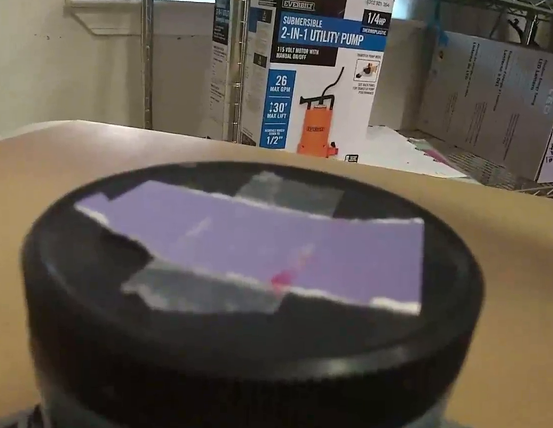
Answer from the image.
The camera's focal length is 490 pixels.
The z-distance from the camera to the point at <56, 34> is 0.947 m.
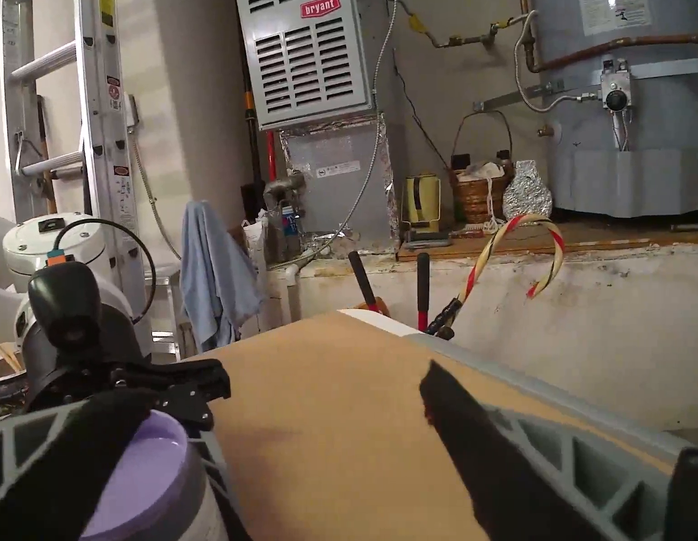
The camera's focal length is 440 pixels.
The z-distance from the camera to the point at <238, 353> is 0.409 m.
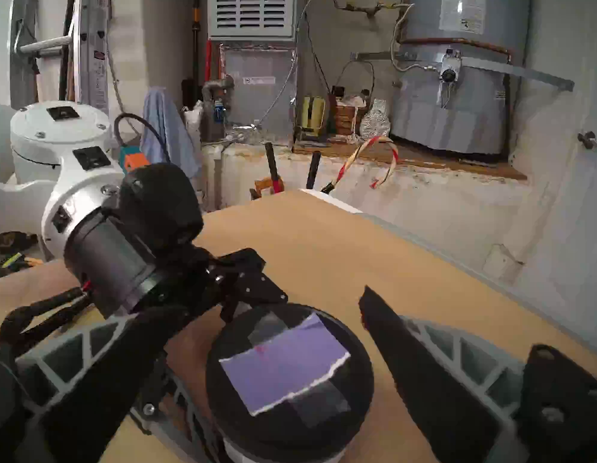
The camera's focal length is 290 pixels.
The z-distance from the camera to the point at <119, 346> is 0.073 m.
